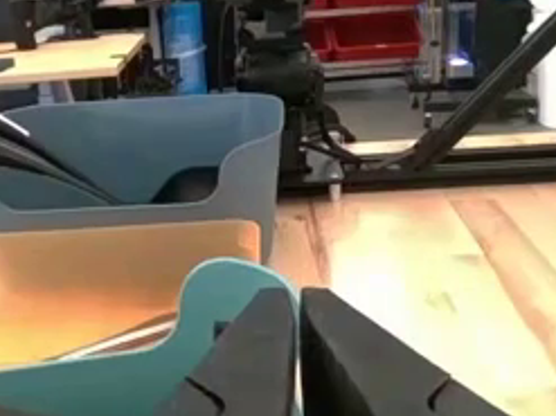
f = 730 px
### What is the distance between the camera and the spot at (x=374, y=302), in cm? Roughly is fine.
I'd say 55 cm.

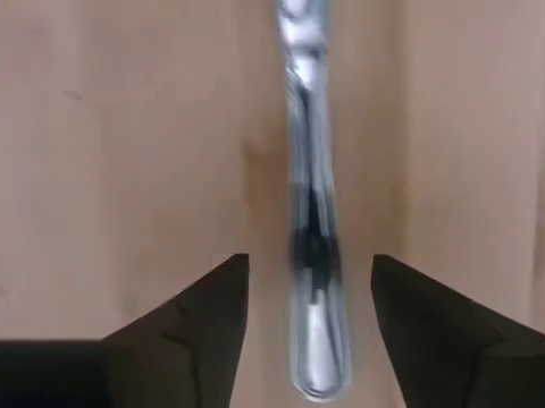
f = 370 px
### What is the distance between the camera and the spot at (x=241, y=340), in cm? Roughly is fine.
I'd say 9 cm.

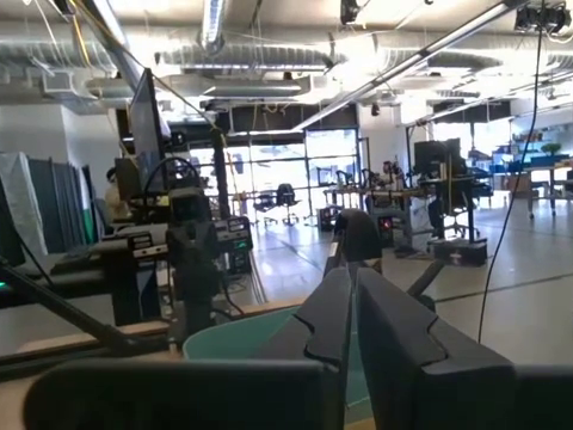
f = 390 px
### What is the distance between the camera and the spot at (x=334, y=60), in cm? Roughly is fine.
I'd say 438 cm.

